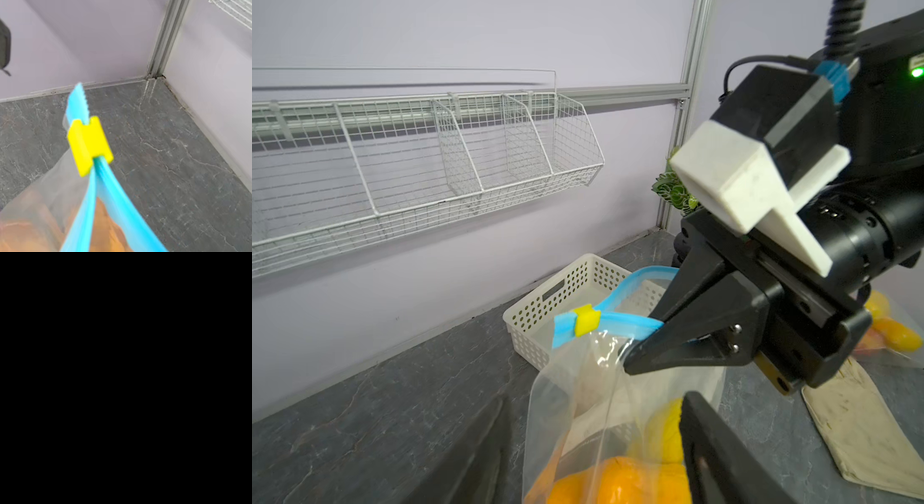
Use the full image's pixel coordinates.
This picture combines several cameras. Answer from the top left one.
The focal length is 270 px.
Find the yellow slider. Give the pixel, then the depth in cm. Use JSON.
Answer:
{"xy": [89, 144], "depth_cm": 9.9}

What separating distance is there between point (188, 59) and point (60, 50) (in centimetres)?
31.0

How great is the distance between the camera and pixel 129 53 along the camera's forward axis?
71.6 centimetres

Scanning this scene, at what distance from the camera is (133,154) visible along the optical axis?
55.3 cm

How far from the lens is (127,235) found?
0.304 ft

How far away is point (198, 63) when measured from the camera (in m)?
0.676

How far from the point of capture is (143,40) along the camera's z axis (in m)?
0.715

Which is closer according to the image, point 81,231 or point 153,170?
point 81,231

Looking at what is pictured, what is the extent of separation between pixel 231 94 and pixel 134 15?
26.9cm

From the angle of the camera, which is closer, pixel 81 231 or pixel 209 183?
pixel 81 231

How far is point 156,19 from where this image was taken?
693mm

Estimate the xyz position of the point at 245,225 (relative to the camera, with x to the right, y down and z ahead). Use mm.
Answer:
(198, 162, 502)

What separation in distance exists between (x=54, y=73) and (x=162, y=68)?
30.6cm

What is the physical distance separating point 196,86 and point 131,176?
28.8 cm

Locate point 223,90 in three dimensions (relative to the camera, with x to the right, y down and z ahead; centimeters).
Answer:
(19.5, -6.8, 62.4)

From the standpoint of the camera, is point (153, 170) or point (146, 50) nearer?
point (153, 170)

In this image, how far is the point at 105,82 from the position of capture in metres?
0.742

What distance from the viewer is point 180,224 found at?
0.470 metres
